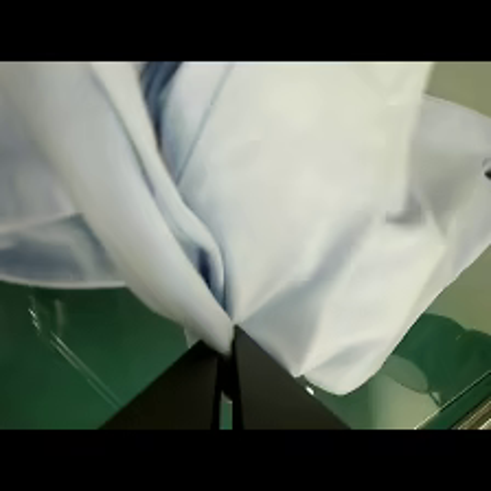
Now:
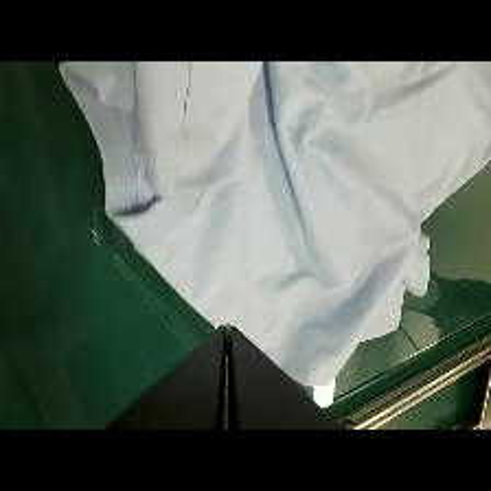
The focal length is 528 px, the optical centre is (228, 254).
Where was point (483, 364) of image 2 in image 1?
out of view
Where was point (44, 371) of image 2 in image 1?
out of view
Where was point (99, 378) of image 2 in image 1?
out of view
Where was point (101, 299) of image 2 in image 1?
out of view
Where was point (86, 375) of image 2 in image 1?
out of view
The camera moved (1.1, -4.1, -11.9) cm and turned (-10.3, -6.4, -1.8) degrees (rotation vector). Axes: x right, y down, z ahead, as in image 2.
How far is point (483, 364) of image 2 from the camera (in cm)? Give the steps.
Same point in image 1: out of view, so can't triangulate
Depth ~ 61.9 cm
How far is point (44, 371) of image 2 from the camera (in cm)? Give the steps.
Same point in image 1: out of view, so can't triangulate
Depth ~ 33.2 cm
